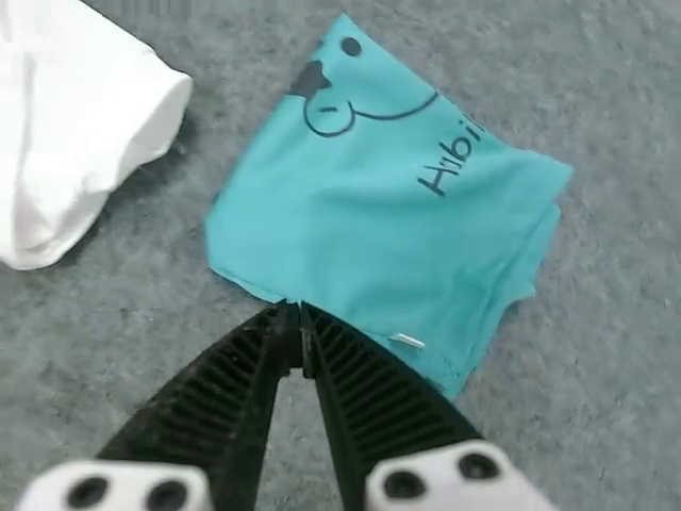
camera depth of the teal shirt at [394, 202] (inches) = 9.6
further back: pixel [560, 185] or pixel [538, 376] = pixel [538, 376]
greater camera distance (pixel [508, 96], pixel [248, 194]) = pixel [508, 96]
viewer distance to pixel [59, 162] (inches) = 8.0
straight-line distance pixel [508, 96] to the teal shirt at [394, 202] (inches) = 4.7
